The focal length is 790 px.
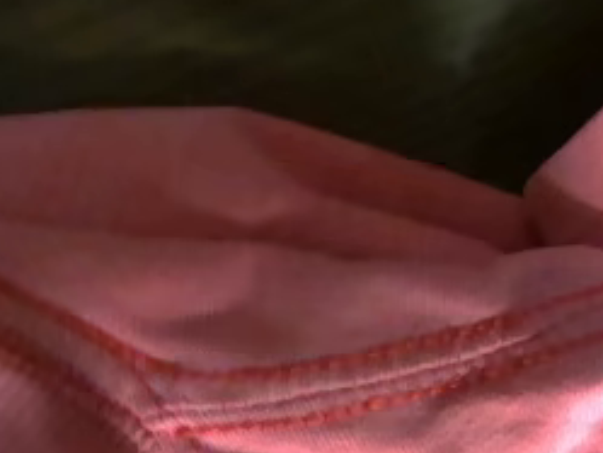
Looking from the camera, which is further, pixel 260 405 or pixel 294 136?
pixel 294 136

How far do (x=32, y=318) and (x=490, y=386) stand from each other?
0.06 m

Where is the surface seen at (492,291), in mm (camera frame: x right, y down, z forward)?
(26, 9, 105)

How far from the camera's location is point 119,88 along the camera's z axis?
0.13m

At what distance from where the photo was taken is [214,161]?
0.12m

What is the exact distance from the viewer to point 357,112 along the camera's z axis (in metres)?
0.13

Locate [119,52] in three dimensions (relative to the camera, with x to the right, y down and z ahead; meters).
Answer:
(-0.026, -0.026, 0.129)

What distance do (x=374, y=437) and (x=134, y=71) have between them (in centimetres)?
6.8

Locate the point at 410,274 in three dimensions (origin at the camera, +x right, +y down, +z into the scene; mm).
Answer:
(15, 7, 106)

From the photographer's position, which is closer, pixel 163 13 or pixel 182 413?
pixel 182 413

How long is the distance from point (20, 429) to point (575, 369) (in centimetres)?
7.2

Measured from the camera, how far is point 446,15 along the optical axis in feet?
0.43

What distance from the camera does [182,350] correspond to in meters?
0.10

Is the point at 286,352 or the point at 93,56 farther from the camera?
the point at 93,56

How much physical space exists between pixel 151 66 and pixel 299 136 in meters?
0.03

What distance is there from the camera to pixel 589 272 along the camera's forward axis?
109 mm

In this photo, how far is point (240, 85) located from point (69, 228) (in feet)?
0.12

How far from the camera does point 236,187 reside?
115 millimetres

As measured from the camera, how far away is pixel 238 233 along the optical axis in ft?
0.37

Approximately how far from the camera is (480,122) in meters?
0.14

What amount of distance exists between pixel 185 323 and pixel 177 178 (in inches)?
0.87
